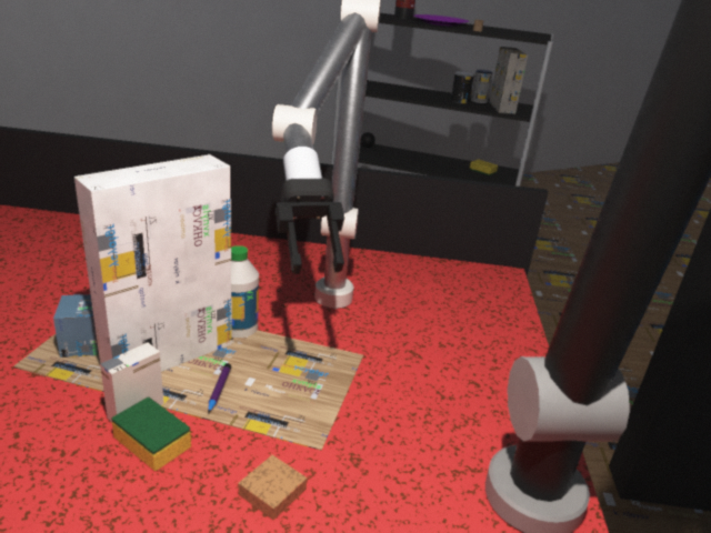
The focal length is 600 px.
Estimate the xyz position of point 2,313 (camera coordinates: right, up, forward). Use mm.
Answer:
(-600, -80, 1028)

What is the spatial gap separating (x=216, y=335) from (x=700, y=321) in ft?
3.803

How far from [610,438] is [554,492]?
0.336 feet

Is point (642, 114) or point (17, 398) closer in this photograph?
point (642, 114)

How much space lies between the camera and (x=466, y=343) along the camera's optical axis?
1070mm

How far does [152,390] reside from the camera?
83.7cm

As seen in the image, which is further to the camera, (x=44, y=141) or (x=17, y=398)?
(x=44, y=141)

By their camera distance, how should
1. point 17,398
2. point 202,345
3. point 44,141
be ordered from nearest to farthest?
point 17,398 < point 202,345 < point 44,141

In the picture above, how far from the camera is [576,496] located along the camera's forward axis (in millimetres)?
740

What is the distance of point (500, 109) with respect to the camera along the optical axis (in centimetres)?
227.4

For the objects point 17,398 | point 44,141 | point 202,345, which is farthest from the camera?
point 44,141

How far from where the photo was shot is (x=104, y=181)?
76.6 centimetres

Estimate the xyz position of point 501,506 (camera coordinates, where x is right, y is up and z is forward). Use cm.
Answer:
(17.8, -29.3, 73.6)

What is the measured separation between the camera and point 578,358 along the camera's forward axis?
623mm

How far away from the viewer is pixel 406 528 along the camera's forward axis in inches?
28.34

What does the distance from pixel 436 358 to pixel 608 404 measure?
15.46 inches

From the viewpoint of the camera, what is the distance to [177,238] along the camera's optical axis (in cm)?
84.7

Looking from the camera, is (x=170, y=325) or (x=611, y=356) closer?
(x=611, y=356)

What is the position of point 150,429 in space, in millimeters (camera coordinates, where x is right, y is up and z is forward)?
(-263, -209, 776)

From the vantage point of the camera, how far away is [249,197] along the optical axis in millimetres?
1331

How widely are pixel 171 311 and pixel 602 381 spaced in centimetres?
59.3

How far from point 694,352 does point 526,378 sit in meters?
1.040

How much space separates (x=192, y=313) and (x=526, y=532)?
1.811 feet
